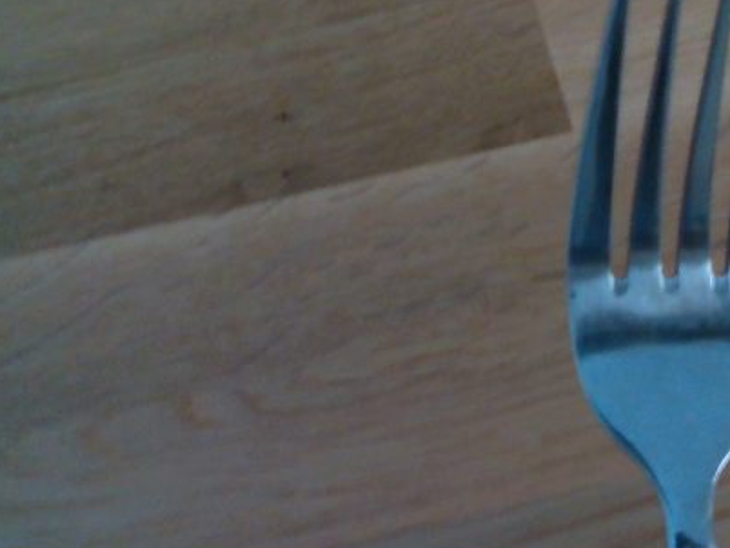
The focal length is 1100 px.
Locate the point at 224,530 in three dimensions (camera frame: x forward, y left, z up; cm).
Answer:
(29.9, 3.7, -6.8)

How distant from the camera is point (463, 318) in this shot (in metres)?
0.306

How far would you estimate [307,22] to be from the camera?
0.326 metres

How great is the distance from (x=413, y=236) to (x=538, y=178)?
0.131 feet

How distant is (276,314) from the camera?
309 mm

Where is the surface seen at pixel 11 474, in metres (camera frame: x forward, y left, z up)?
(0.304, 0.094, -0.054)

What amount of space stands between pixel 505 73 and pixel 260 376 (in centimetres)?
11.3

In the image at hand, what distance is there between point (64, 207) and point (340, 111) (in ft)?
0.272

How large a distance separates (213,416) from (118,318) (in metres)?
0.038

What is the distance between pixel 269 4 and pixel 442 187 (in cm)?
7.6

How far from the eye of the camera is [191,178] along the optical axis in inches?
12.53

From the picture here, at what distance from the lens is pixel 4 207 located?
31.9cm

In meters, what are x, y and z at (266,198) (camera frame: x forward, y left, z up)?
(0.316, 0.028, 0.022)

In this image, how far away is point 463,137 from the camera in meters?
0.317

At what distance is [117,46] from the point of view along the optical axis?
327 mm

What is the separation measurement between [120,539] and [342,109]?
133mm

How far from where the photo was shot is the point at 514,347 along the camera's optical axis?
0.998 ft

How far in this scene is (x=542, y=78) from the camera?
319 mm
